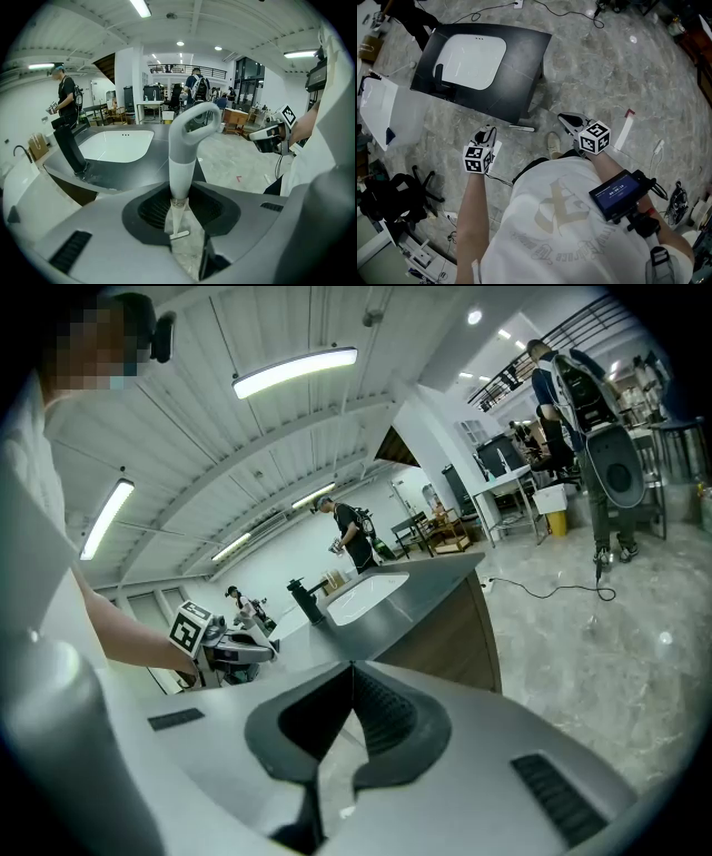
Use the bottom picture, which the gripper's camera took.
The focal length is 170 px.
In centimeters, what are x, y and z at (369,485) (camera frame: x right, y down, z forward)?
(35.6, -257.3, 436.5)

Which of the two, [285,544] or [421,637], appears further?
[285,544]

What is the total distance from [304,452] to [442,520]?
9.227 ft

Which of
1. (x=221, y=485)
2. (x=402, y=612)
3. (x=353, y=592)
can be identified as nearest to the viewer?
(x=402, y=612)

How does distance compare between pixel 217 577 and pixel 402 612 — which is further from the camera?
pixel 217 577

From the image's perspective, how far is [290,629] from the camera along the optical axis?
64.20 inches

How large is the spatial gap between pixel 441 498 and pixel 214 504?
4.020 m

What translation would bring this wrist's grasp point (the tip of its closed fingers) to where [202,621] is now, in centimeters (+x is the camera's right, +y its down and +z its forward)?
(-25.0, 2.2, 11.0)

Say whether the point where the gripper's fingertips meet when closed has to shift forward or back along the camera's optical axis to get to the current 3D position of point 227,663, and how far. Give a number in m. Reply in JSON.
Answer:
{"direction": "forward", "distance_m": 0.142}

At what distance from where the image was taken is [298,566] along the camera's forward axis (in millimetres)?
4166

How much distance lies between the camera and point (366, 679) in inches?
3.34

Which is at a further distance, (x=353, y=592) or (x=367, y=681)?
(x=353, y=592)

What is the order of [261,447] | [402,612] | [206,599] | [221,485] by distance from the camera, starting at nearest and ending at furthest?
[402,612], [261,447], [221,485], [206,599]

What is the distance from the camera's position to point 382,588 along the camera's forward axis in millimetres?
724

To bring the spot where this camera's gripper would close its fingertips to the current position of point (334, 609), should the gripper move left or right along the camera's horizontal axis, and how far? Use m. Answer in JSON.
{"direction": "left", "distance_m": 0.089}

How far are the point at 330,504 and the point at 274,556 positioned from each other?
2708 mm

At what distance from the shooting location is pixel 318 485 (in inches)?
146.79

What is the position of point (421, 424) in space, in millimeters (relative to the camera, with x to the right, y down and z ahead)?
(1149, -2687, 2264)

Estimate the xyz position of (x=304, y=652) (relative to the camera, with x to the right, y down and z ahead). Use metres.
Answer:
(-0.519, 0.738, 1.529)

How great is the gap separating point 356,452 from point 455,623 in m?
4.341

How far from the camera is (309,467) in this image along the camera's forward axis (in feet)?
10.126

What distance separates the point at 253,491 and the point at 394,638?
11.708 feet

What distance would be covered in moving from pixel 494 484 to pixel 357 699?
7.914 feet

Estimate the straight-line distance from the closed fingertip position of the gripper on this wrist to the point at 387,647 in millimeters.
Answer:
189

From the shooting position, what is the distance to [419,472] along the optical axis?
4.384 meters

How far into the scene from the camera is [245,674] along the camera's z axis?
6.849 feet

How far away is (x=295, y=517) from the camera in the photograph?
4.042m
